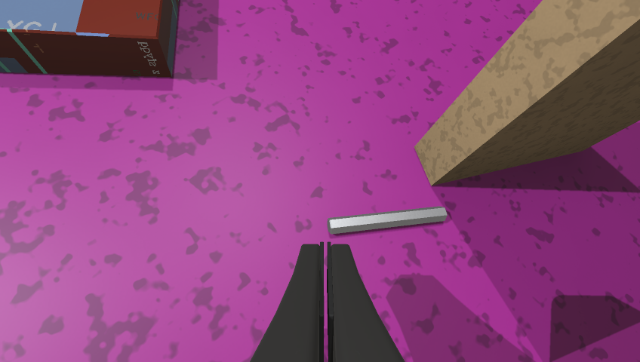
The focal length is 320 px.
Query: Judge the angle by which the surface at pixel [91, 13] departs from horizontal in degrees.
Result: 0
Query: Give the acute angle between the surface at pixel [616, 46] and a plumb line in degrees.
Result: 0
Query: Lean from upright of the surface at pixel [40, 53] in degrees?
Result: 0
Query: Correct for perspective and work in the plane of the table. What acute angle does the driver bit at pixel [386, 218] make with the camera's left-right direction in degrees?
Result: 9
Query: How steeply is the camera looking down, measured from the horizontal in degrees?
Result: 65
